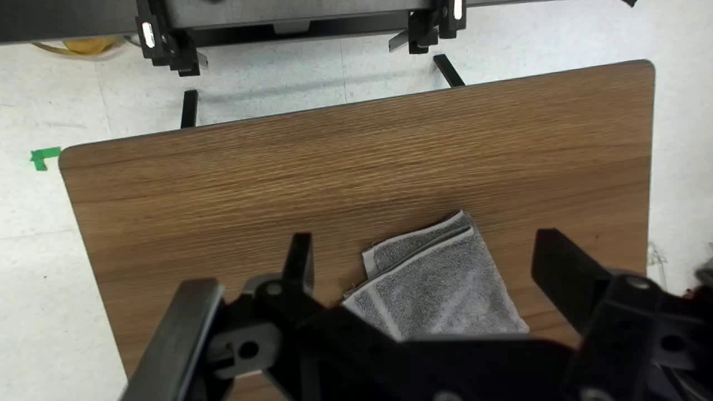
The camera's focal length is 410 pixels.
Point column 356, row 83 — depth?
[A] 1082 mm [B] 759 mm
Answer: [A] 1082 mm
Need to know if point column 662, row 266 is further from the camera than the towel seen at column 440, row 283.
[A] Yes [B] No
Answer: [A] Yes
How far is point column 233, row 51 from me, looking through this camera?
[A] 545 mm [B] 1018 mm [C] 292 mm
Answer: [B] 1018 mm
What's the distance from my viewpoint to point column 577, row 146?
[A] 269 mm [B] 474 mm
Answer: [B] 474 mm
What's the distance to point column 142, row 383 from the camera position?
[A] 20 mm [B] 40 mm [C] 80 mm [D] 10 mm
Answer: [C] 80 mm
